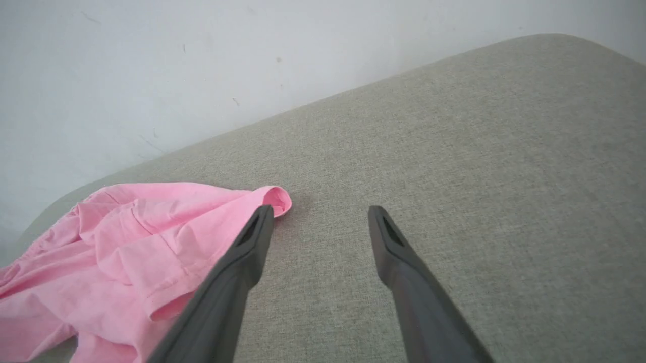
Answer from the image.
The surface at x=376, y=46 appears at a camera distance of 45.7 cm.
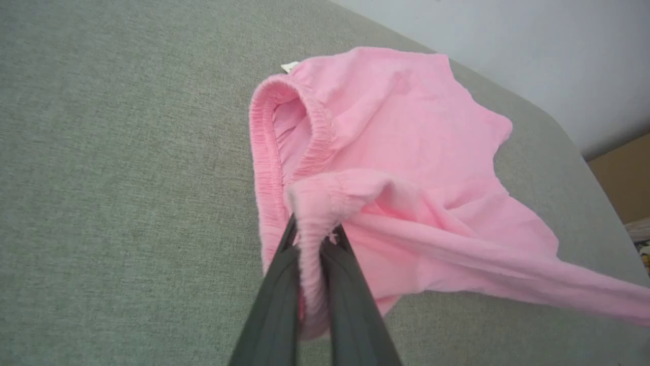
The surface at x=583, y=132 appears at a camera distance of 86.0 cm.
